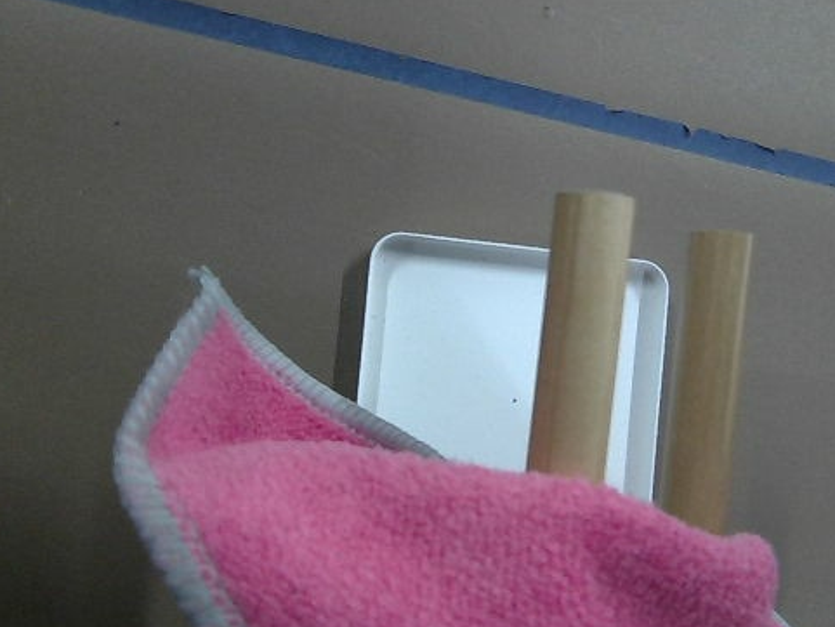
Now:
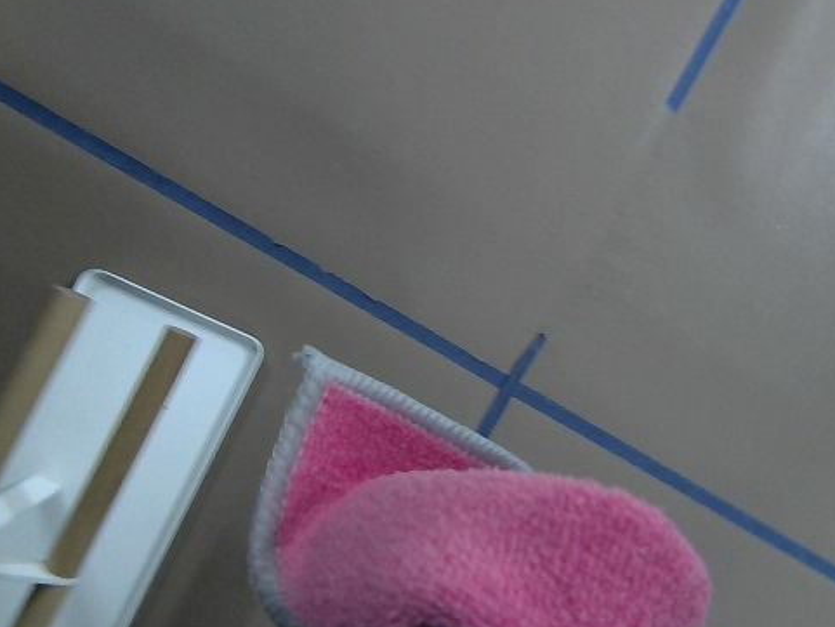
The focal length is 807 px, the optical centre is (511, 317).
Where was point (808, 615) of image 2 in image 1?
out of view
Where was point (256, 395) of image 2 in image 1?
[667, 347]
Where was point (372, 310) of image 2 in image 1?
[777, 165]
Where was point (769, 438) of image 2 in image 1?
out of view
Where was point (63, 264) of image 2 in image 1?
[329, 246]
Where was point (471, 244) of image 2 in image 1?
out of view
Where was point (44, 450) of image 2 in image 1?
hidden
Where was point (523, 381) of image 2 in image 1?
out of view
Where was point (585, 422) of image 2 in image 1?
out of view
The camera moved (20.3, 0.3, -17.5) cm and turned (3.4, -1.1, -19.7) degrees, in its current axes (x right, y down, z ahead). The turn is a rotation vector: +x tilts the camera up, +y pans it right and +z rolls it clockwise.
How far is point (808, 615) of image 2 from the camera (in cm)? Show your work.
Same point in image 1: out of view, so can't triangulate
Estimated depth ≈ 54.4 cm
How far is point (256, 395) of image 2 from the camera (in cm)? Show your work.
Same point in image 1: (667, 347)
Lens distortion: small
Without the rotation = (667, 347) rotated by (-3.4, 1.1, 19.7) degrees = (656, 448)
Shift in x = 656 − 256 = 400 px
Pixels from centre = 656 − 511 = 145 px
Depth = (focal length × move right − pixels from centre × move ahead) / shift = (807 × 20.3 − 145 × (-17.5)) / 400 = (16382.1 − (-2537.5)) / 400 = 18919.6 / 400 = 47.3 cm
